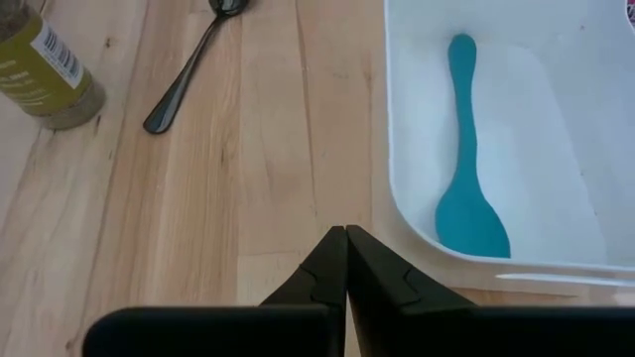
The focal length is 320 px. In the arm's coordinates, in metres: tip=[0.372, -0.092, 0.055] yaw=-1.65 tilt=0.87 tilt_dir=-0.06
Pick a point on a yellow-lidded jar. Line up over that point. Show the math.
Yellow-lidded jar: pixel (50, 84)
Where the gripper would land: (343, 280)
Error right in the image ≈ -0.165 m
Error up in the image ≈ 0.100 m
Image right, in the arm's axes = (cos(yaw), sin(yaw)) = (cos(-1.65), sin(-1.65)) = (-0.079, -0.997)
Image up, in the arm's axes = (-sin(yaw), cos(yaw)) = (0.997, -0.079)
Move = error right · image right + error up · image up = -0.165 · (-0.079, -0.997) + 0.100 · (0.997, -0.079) = (0.113, 0.157) m
New position = tip + move = (0.372, -0.092) + (0.113, 0.157) = (0.485, 0.065) m
Length of the move = √(0.113² + 0.157²) = 0.193 m
Lined up already (within 0.02 m)? 0.193 ≥ 0.02, so no
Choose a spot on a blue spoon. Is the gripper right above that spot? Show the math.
Blue spoon: pixel (470, 229)
Where the gripper would land: (343, 280)
Error right in the image ≈ 0.069 m
Error up in the image ≈ 0.025 m
Image right, in the arm's axes = (cos(yaw), sin(yaw)) = (cos(-1.65), sin(-1.65)) = (-0.079, -0.997)
Image up, in the arm's axes = (-sin(yaw), cos(yaw)) = (0.997, -0.079)
Move = error right · image right + error up · image up = 0.069 · (-0.079, -0.997) + 0.025 · (0.997, -0.079) = (0.019, -0.071) m
New position = tip + move = (0.372, -0.092) + (0.019, -0.071) = (0.391, -0.163) m
Length of the move = √(0.019² + (-0.071)²) = 0.073 m
Lined up (within 0.02 m)? 0.073 ≥ 0.02, so no
